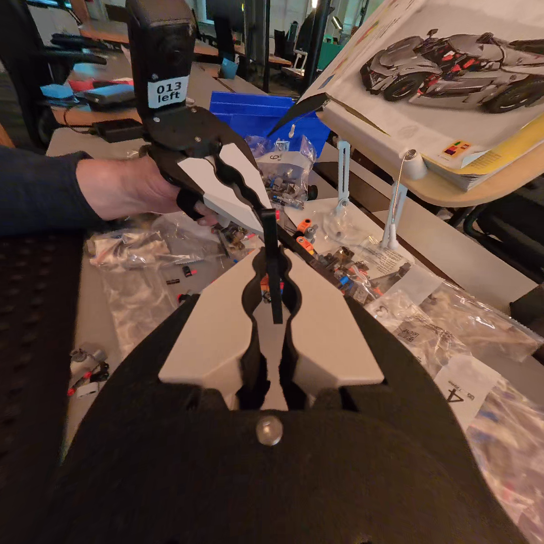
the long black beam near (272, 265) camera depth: 5.6 inches.
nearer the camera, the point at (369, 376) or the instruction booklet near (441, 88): The point at (369, 376).
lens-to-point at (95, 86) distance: 27.5 inches.
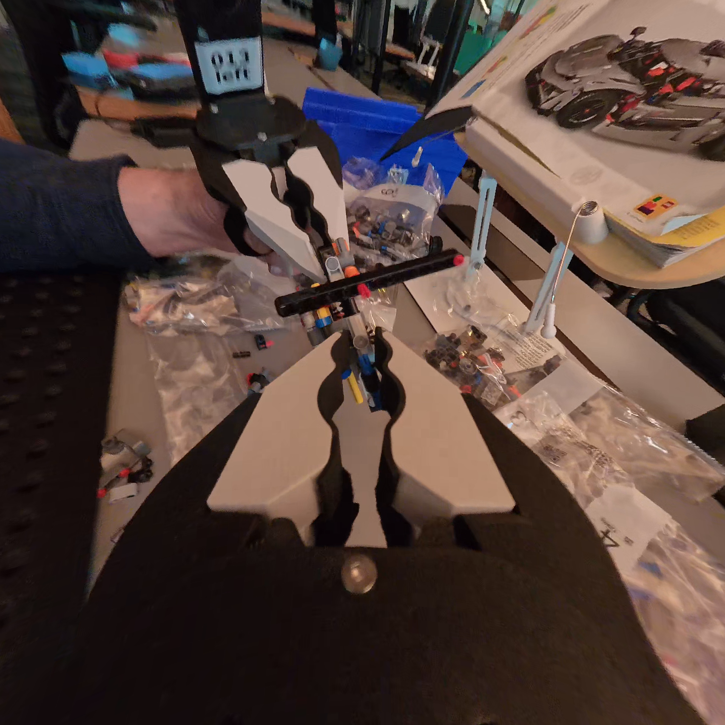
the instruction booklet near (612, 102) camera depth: 9.5 inches.
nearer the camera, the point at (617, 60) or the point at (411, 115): The point at (617, 60).
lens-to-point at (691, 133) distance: 8.0 inches.
